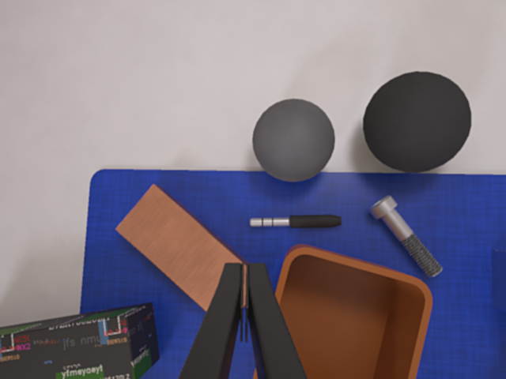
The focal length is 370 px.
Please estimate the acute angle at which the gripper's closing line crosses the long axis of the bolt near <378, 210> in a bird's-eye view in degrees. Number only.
53
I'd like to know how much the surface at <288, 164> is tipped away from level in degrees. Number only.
48
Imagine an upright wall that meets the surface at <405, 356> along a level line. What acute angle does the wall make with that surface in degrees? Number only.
0
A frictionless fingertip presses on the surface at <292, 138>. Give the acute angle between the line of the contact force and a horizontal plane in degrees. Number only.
80
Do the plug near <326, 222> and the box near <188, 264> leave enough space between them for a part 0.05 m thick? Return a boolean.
false
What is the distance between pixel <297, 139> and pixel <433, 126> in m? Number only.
0.08
